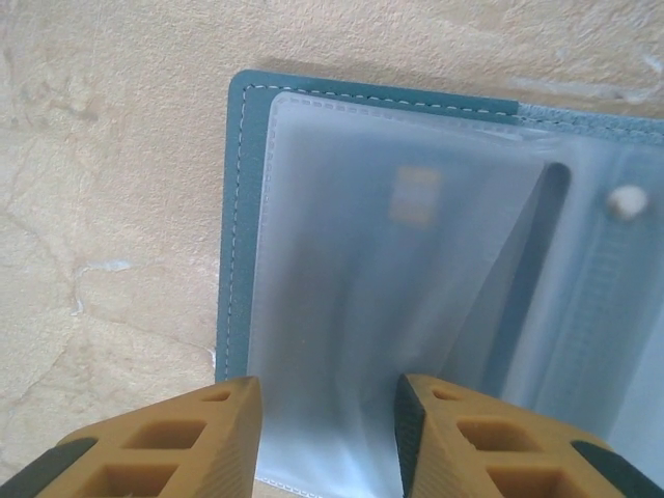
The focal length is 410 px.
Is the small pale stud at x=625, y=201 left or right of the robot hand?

right

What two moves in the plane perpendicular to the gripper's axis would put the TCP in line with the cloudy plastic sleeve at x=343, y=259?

0.1 in to the right and 1.2 in up

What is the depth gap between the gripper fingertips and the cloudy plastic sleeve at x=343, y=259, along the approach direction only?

0.4 in

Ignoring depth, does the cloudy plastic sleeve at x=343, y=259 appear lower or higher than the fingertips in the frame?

higher

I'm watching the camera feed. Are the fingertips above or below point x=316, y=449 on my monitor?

above

